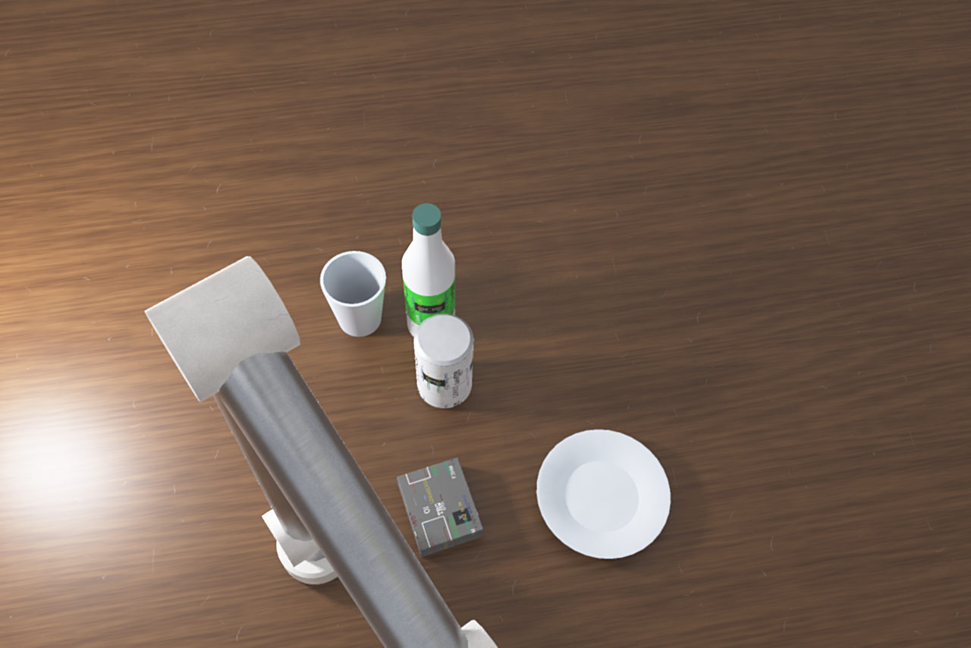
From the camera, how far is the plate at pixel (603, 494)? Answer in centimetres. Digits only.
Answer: 107.4
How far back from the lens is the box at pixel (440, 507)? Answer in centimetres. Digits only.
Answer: 103.6
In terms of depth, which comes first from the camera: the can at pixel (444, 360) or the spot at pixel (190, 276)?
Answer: can at pixel (444, 360)
